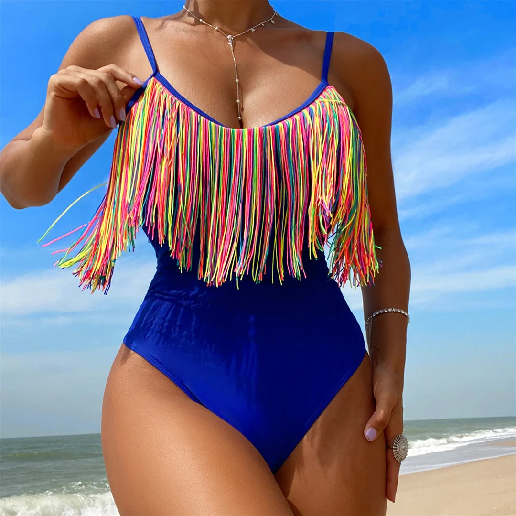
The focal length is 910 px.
Operator: How long would the blue one-piece swimsuit located at (249, 317) be if I held it up to a ruler, in inches?
Robot: 23.3 in.
Operator: Width of the blue one-piece swimsuit located at (249, 317) please. In inches, please.
Robot: About 14.6 in.
Operator: Is the rhinestone bracelet located at (381, 312) small enough across to fit a 3.3 in opening?
Robot: yep
Operator: depth from camera for the rhinestone bracelet located at (381, 312)
In inches, please.
Robot: Roughly 49.9 in from the viewpoint.
